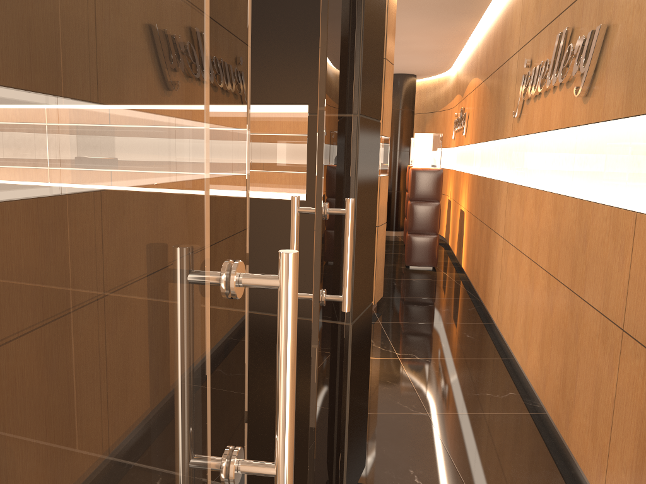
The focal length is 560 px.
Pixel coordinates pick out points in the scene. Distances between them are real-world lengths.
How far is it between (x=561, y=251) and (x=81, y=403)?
3415 millimetres

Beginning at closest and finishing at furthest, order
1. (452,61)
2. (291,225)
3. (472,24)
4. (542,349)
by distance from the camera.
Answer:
(291,225)
(542,349)
(472,24)
(452,61)

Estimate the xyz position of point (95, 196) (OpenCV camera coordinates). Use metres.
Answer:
(-0.14, -0.03, 0.35)

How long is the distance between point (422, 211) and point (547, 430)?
5040 mm

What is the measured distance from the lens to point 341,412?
8.04 ft

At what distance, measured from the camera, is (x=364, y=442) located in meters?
2.83

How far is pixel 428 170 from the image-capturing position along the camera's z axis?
8.13 meters

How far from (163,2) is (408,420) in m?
3.44

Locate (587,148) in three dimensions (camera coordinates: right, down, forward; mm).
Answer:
(1423, -504, 3008)

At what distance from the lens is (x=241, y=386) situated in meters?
0.74

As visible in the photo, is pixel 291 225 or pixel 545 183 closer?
pixel 291 225

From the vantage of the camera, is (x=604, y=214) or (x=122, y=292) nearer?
(x=122, y=292)

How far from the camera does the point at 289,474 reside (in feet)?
2.29

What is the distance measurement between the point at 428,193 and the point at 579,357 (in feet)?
17.7

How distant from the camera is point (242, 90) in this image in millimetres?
669

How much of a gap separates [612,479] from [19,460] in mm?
2758

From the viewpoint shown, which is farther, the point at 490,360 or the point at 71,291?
the point at 490,360

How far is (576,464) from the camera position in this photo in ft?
10.1

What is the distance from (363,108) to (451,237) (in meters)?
7.81

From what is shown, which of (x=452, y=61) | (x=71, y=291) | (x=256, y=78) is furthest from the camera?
(x=452, y=61)

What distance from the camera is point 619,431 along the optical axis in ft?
7.92

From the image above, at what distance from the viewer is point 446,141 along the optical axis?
36.4ft

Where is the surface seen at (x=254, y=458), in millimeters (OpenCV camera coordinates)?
(-323, 1023, 2640)
